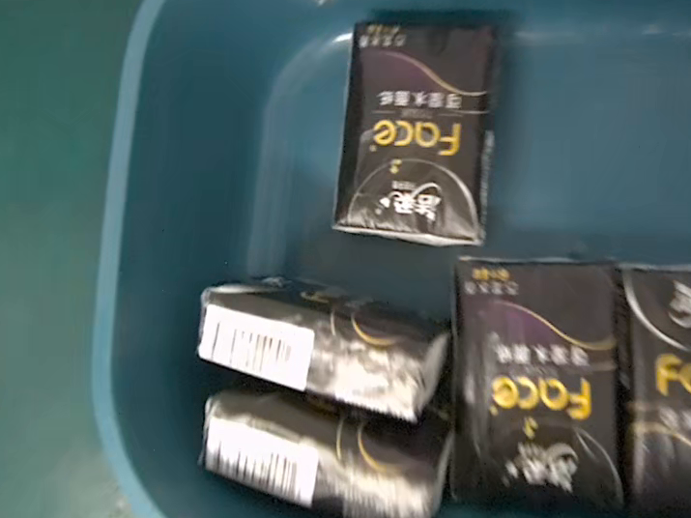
The z-distance from the camera to pixel 642,232 is 0.20 metres.
Pixel 678,429 sits 0.17 metres from the camera.
Measured from the camera, pixel 145,494 is 0.17 metres away.
Of pixel 485,277 and pixel 332,105, the camera is closer to pixel 485,277.
Pixel 302,22 appears at a camera distance of 0.21 metres.
From where the picture was taken, pixel 575,93 is about 0.21 metres away.
Between pixel 302,22 and pixel 678,429, the distance is 0.16 metres.
